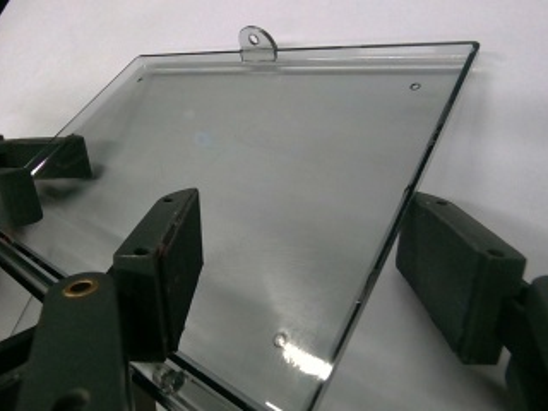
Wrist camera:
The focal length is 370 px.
When the spot at 204,190 and the spot at 295,233 are compared by distance to the camera, the closer is the spot at 295,233.
The spot at 471,355 and the spot at 273,112 differ in depth, and the closer of them is the spot at 471,355.
Comparing the spot at 23,96 with the spot at 172,324, the object at greater depth is the spot at 23,96.
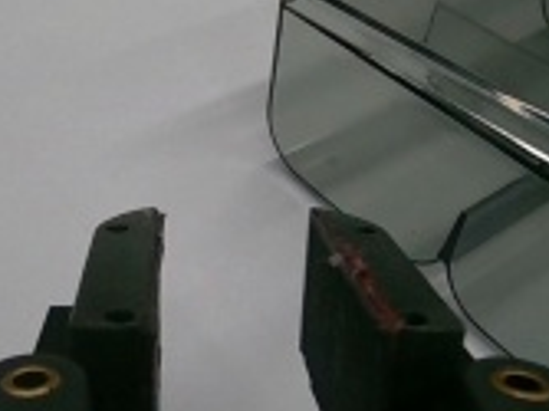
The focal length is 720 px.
When the spot at 277,294 and the spot at 258,152 are compared by distance to the camera, the closer is the spot at 277,294.
The spot at 175,294 and the spot at 119,149 differ in depth, and the closer of them is the spot at 175,294.
